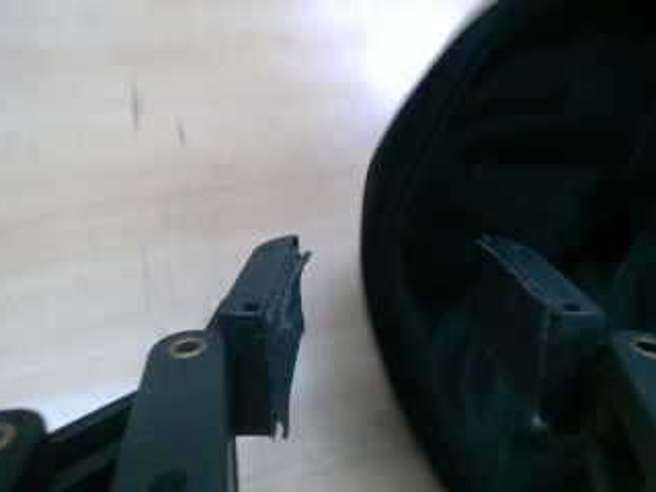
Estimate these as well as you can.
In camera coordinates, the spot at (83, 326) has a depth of 7 in.
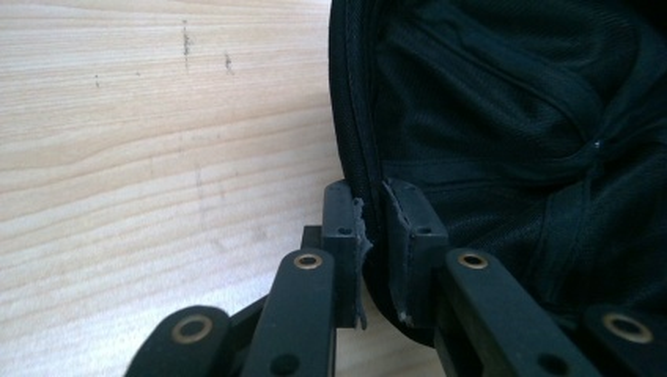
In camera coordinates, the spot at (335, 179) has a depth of 6 in.
